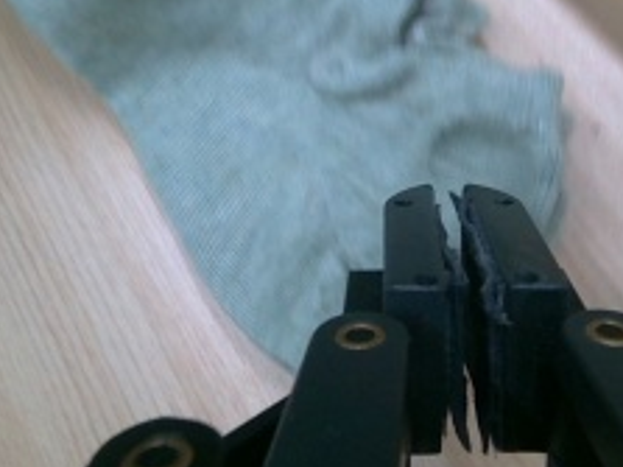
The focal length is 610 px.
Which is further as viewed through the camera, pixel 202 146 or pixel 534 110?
pixel 202 146

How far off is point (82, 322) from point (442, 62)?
0.098 metres

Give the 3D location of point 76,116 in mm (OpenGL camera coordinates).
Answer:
(-58, 30, -158)

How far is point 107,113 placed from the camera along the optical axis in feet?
0.511

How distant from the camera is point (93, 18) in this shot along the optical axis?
0.438ft

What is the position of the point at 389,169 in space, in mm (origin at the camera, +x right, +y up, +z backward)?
(15, 12, -112)

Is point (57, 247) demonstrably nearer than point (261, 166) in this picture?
No

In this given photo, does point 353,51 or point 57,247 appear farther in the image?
point 57,247

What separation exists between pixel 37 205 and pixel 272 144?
2.57 inches

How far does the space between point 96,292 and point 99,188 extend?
0.025 metres

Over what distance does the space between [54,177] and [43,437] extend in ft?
0.195

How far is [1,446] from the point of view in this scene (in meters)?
0.144

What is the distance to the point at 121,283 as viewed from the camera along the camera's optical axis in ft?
0.474

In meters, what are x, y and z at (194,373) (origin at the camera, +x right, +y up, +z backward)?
(-0.024, -0.029, -0.135)

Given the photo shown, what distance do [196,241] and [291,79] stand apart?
0.040 meters

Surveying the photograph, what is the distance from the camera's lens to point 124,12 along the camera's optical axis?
0.440 feet

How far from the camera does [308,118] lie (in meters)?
0.125

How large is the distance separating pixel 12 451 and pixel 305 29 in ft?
0.363

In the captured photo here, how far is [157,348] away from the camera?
0.138 metres

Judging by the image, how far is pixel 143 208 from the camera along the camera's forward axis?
0.147 m

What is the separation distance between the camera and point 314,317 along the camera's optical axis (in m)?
0.112
